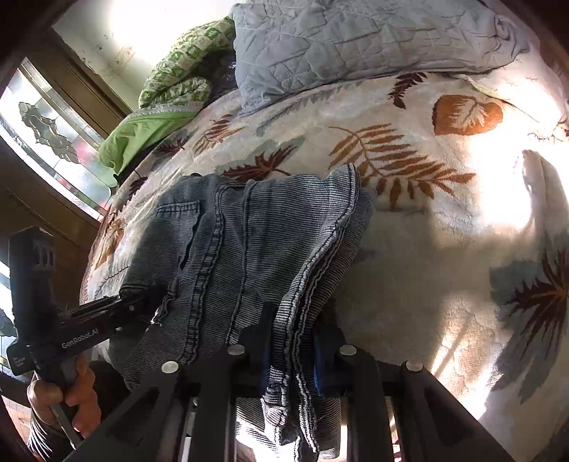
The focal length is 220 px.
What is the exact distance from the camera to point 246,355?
2.96 inches

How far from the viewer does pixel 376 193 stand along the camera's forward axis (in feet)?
0.56

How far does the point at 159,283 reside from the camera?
0.568 ft

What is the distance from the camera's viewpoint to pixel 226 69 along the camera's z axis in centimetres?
49.4

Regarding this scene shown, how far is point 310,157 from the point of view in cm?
24.7

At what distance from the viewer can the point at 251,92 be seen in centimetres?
36.4

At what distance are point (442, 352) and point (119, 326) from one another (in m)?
0.23

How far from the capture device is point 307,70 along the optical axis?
30.1 cm

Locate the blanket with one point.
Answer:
(498,185)

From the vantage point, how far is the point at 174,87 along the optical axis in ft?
1.44

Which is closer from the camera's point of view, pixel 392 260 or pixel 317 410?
pixel 317 410

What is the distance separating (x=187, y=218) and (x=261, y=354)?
160 mm

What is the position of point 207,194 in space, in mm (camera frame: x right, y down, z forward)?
(-78, -54, 196)

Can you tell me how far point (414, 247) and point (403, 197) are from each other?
0.160 ft

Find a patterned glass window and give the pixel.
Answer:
(43, 135)

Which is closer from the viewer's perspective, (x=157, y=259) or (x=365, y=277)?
(x=365, y=277)

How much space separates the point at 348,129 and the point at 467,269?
22.1cm

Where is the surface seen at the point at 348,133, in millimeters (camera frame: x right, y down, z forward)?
(77, -149, 243)

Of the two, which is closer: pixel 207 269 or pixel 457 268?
pixel 457 268
